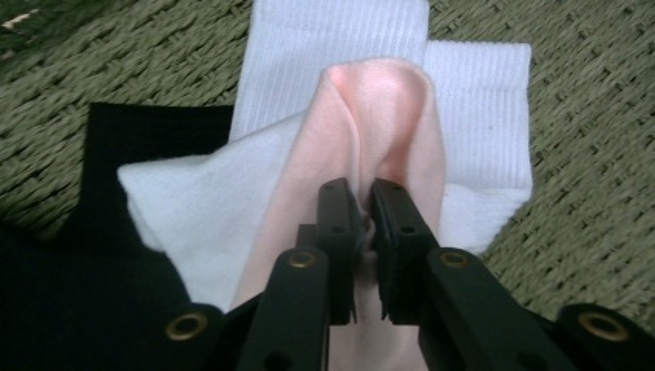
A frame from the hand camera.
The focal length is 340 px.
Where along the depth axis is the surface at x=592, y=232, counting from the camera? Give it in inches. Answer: 6.0 in
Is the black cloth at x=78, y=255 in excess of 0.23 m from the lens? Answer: no
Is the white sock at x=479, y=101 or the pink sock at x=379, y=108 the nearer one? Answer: the pink sock
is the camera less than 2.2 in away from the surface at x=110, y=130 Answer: no
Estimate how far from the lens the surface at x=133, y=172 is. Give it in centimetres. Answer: 11.1 cm
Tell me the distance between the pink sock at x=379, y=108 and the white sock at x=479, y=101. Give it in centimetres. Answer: 6.8 cm
